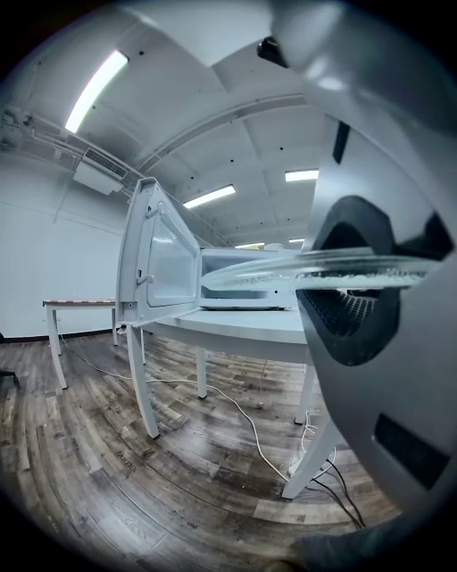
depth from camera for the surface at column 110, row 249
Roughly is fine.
The surface at column 110, row 249 sits about 2.2 meters away.

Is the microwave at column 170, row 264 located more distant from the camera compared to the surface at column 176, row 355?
No

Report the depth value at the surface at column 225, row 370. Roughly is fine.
The surface at column 225, row 370 sits about 1.3 meters away.

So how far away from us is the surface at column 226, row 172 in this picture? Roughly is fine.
Somewhere near 2.6 meters.

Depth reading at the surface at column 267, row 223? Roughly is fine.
The depth is 4.5 meters.

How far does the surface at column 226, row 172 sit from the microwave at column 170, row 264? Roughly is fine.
I'd say 3.4 meters.

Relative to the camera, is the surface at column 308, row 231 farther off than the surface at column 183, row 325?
No

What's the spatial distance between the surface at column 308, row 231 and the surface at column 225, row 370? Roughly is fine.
roughly 1.5 meters

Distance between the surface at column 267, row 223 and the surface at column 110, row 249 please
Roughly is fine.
Just about 4.7 meters.

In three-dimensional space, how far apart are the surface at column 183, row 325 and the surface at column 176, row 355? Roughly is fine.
Roughly 1.5 meters.

